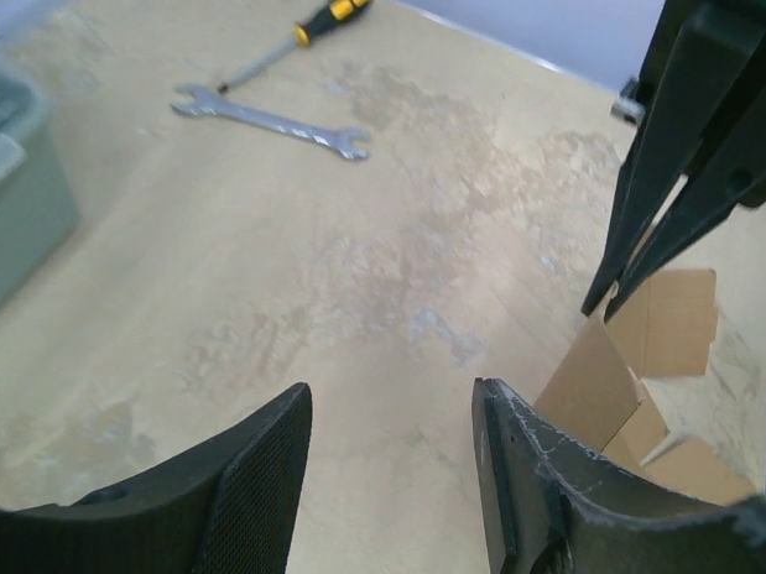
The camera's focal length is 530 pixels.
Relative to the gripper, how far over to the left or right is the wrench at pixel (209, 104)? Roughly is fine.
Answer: left: 18 centimetres
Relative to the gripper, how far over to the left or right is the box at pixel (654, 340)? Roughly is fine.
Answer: right: 18 centimetres
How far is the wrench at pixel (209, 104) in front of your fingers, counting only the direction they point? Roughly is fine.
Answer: 35 centimetres
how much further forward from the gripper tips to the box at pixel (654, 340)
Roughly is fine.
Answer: 16 centimetres
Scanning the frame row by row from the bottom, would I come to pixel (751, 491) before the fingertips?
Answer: yes
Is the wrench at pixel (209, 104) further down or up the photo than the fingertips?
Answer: up
